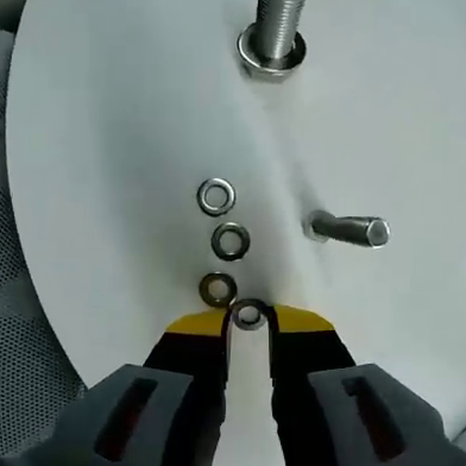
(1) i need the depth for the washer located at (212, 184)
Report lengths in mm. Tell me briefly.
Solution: The estimated depth of the washer located at (212, 184) from the camera is 128 millimeters.
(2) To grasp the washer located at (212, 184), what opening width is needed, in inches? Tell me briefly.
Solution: The washer located at (212, 184) has a width of 0.8 inches.
